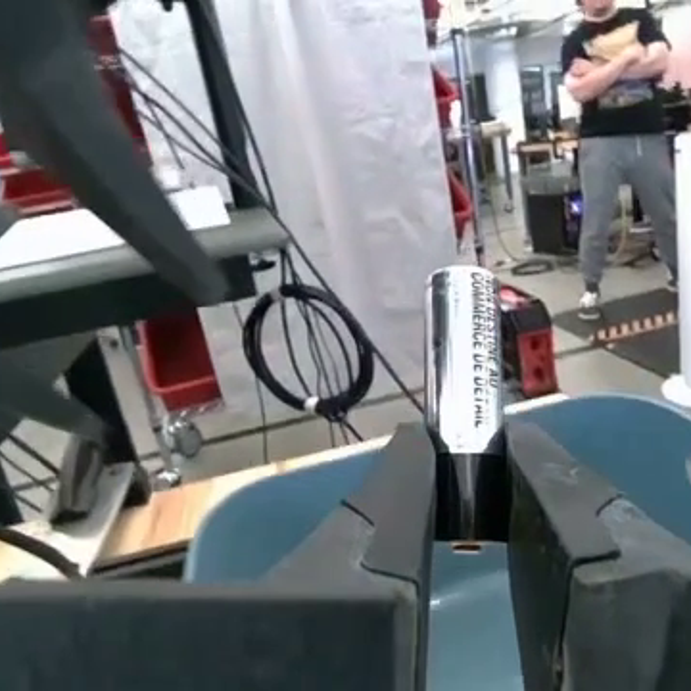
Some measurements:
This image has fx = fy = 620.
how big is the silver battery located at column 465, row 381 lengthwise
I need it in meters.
Physically, the silver battery located at column 465, row 381 is about 0.049 meters in length.
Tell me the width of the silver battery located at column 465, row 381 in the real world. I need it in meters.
The physical width of the silver battery located at column 465, row 381 comes out to 0.014 meters.
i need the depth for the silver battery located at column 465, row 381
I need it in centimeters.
The estimated depth of the silver battery located at column 465, row 381 from the camera is 10.8 centimeters.
